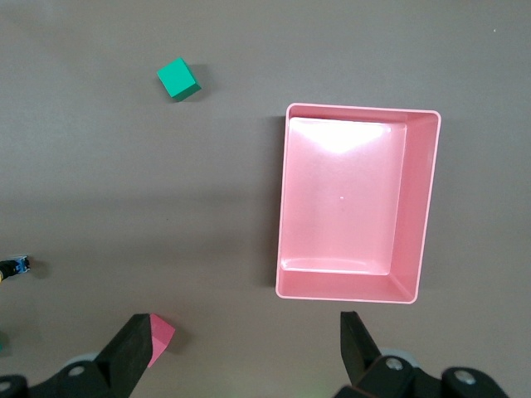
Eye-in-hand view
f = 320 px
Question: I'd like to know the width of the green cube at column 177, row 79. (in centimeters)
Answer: Around 5.3 centimeters across.

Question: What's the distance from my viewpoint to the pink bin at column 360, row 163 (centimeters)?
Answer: It's 60.4 centimeters away.

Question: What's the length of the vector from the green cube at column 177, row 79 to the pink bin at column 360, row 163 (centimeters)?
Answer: ~35.8 centimeters

